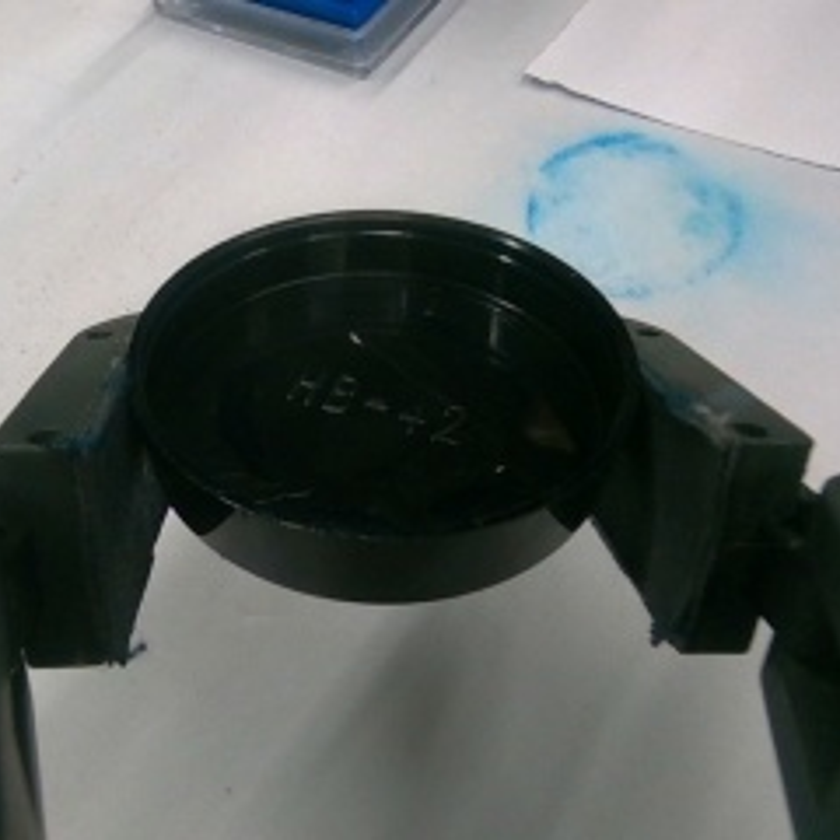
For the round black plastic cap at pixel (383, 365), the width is 59 mm.
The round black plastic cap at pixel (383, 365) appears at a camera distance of 107 mm.
